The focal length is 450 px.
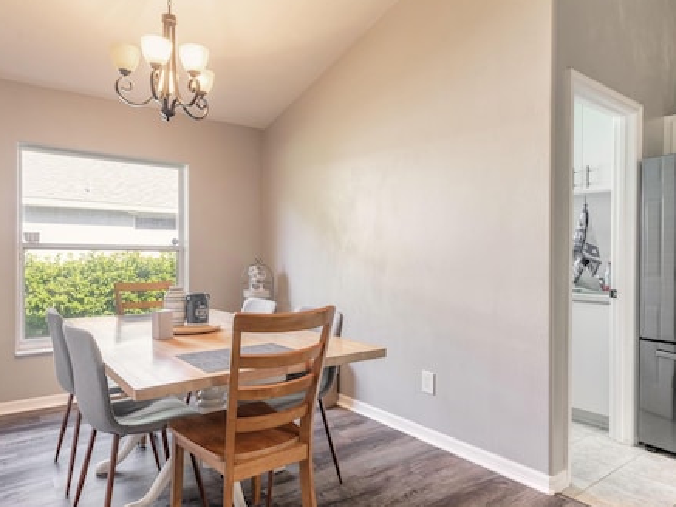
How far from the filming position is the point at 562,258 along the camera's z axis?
241 centimetres

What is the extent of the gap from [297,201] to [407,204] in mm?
1340

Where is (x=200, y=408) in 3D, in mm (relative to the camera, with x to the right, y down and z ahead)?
(-673, 754, 2110)

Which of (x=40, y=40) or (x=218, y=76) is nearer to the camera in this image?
(x=40, y=40)

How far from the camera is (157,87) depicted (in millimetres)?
2143

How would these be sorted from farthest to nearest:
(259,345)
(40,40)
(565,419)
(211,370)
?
1. (40,40)
2. (565,419)
3. (259,345)
4. (211,370)

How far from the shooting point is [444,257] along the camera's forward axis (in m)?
2.84

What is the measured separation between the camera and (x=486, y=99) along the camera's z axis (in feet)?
8.57

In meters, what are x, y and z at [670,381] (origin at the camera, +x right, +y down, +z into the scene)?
(1.96, 0.76, 2.83)

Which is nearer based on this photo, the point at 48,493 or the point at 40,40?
the point at 48,493

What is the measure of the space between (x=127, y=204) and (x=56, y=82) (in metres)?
1.06

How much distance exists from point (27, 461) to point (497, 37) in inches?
140

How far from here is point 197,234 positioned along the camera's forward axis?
4.12m

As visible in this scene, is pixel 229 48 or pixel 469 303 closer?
pixel 469 303

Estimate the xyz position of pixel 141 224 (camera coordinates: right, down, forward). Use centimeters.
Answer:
(-176, -25, 387)

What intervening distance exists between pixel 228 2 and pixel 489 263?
2300 mm

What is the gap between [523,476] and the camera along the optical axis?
7.92 ft

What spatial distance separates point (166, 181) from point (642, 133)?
3.66 meters

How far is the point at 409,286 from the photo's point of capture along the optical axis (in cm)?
306

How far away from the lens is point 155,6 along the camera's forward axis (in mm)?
2769

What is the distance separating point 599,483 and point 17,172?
14.0 ft

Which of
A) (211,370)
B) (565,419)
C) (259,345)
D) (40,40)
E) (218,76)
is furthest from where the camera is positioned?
(218,76)

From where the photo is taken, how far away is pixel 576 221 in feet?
12.0
